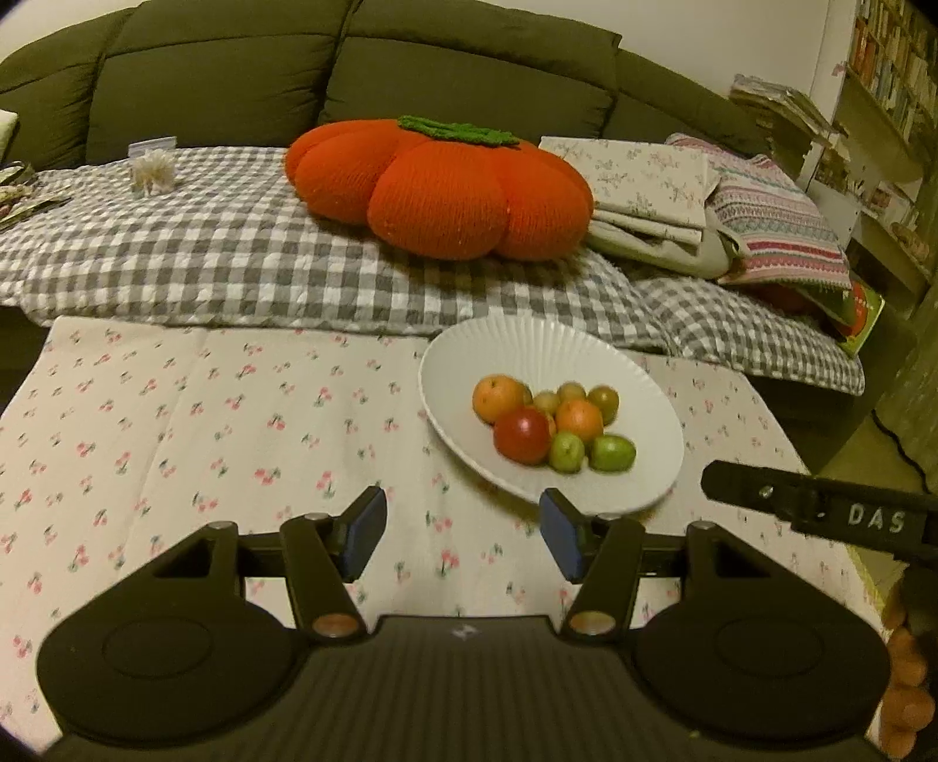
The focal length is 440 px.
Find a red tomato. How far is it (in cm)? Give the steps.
Position in the image: (522, 432)
Opposite edges: (493, 436), (550, 436)
Size in the image = 550 - 493 = 57 px
Real size ≈ 3.8 cm
Depth = focal length × real size / size in the image = 440 × 3.8 / 57 = 29.3 cm
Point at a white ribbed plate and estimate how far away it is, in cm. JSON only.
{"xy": [542, 353], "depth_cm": 39.4}
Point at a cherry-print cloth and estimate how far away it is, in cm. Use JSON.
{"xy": [138, 435], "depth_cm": 25.5}
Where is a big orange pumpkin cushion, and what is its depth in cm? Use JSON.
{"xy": [444, 191], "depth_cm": 35.8}
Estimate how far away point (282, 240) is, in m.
0.379
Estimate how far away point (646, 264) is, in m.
0.639
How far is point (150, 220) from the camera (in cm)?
35.2
